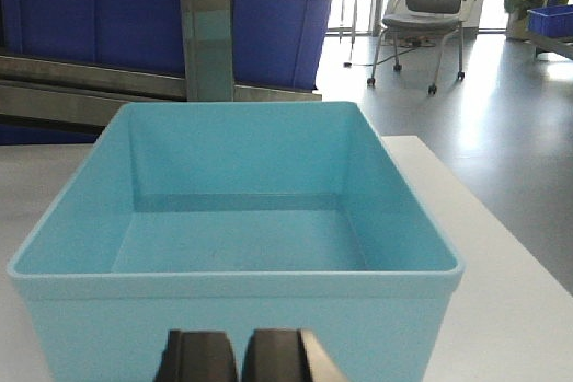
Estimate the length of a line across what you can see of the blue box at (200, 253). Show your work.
Real span: about 24.2 cm
Edge pixels: (15, 254), (454, 252)
Apparent span = sqrt((454 - 15)^2 + (254 - 252)^2) = 439 px
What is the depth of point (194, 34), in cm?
70.4
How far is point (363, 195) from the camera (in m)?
0.495
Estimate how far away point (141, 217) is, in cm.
55.5
